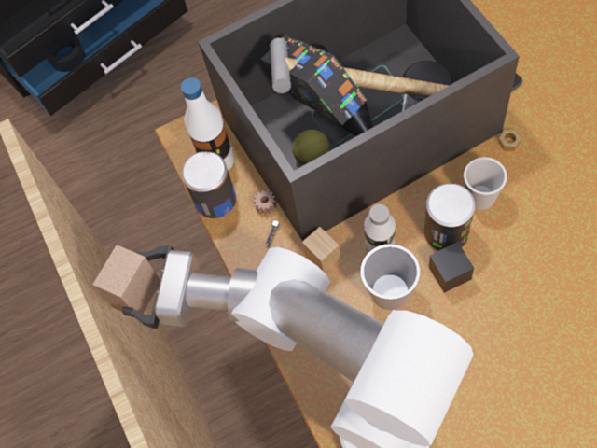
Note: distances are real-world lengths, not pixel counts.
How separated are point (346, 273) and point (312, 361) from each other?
0.159 m

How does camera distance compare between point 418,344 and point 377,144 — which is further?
point 377,144

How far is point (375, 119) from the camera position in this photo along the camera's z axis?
1.531 m

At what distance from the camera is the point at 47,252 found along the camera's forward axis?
97.70 inches

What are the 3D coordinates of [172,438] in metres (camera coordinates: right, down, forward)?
(-0.207, 0.350, 1.410)

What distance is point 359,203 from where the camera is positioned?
1432 mm

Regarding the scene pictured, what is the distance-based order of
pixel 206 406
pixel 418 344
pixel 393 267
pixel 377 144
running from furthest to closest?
pixel 206 406 > pixel 393 267 > pixel 377 144 > pixel 418 344

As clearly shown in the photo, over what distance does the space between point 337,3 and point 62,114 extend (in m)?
1.465

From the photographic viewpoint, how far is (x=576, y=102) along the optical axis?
1.511 m

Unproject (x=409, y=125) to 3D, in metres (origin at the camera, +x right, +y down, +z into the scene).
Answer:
(0.168, -0.148, 1.298)

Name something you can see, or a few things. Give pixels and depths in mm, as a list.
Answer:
- can (209, 184): 1384 mm
- bottle (205, 123): 1380 mm

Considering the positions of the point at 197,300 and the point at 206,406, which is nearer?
the point at 197,300

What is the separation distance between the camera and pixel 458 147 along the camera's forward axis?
57.27 inches

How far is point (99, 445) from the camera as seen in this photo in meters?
2.229

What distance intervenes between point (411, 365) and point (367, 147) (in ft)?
1.474

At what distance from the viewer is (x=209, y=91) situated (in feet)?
8.746

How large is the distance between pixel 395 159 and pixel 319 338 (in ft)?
1.315

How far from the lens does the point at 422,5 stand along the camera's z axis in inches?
59.06
